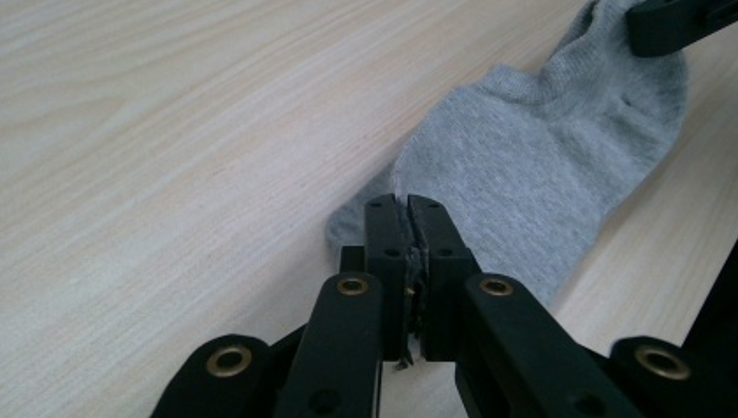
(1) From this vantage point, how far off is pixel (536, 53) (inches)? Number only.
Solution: 8.8
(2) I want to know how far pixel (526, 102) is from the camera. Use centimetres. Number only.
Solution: 17.5
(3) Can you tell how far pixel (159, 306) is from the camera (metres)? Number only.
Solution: 0.133
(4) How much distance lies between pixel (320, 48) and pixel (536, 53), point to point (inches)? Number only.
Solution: 5.0
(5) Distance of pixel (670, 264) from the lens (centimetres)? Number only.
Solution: 16.8
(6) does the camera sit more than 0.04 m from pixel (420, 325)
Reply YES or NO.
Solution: YES
